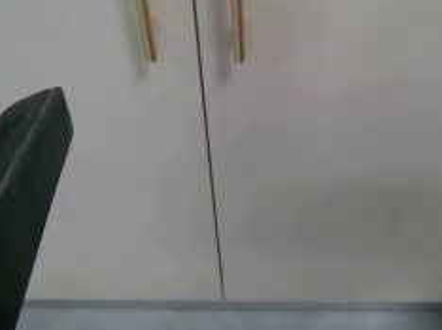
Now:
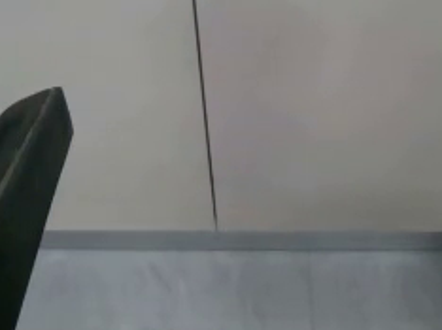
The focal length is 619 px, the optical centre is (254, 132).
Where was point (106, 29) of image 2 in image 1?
[133, 153]
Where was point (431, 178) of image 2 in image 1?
[410, 261]
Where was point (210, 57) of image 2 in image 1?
[220, 174]
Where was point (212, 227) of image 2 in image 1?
[219, 297]
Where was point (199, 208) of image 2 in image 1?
[208, 283]
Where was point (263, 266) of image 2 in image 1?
[264, 325]
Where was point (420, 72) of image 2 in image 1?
[398, 185]
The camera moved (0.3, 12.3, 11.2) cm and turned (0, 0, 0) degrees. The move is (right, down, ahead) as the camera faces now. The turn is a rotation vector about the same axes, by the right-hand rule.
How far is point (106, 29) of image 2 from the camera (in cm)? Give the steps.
Same point in image 1: (133, 153)
Lens distortion: small
Without the rotation = (133, 153) rotated by (0, 0, 0) degrees = (133, 153)
Parallax in y = 153 − 29 = 124 px
Pixels from centre = 153 − 132 = 21 px
Depth = (focal length × move down − pixels from centre × move ahead) / parallax = (619 × 12.3 − 21 × 11.2) / 124 = (7613.7 − 235.2) / 124 = 7378.5 / 124 = 59.5 cm
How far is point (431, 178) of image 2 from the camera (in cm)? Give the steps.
Same point in image 1: (410, 261)
Lens distortion: small
Without the rotation = (410, 261) rotated by (0, 0, 0) degrees = (410, 261)
Parallax in y = 261 − 178 = 83 px
Pixels from centre = 261 − 132 = 129 px
Depth = (focal length × move down − pixels from centre × move ahead) / parallax = (619 × 12.3 − 129 × 11.2) / 83 = (7613.7 − 1444.8) / 83 = 6168.9 / 83 = 74.3 cm
